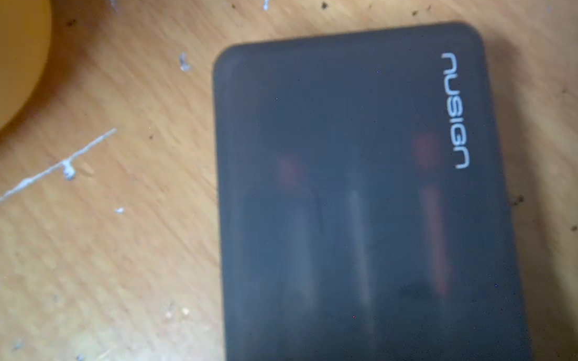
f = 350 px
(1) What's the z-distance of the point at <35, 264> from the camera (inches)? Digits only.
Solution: 5
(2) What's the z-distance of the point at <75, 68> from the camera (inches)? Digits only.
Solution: 5
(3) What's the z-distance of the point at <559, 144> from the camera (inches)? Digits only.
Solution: 4
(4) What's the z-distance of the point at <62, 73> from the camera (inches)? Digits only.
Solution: 5
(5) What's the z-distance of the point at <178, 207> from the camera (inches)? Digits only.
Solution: 5
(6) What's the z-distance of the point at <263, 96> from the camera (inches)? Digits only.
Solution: 4
